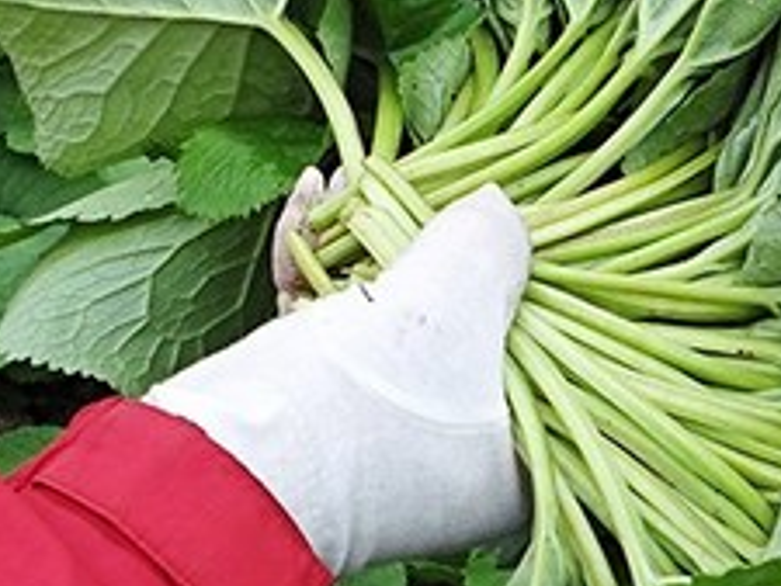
> Estimate the true distance between the bundle of stem at pixel (602, 306) and the red jacket cuff at pixel (189, 521).
A) 17.1cm
B) 48.5cm
C) 34.3cm
D) 24.2cm
A
> Can you tell how far the bundle of stem at pixel (602, 306) is from the camera?
A) 58.8cm
B) 100.8cm
C) 172.6cm
D) 295.6cm
B
> What depth would a depth sensor at the camera report for the green stalk at pixel (588, 452)?
A) 96.4cm
B) 136.8cm
C) 194.1cm
A
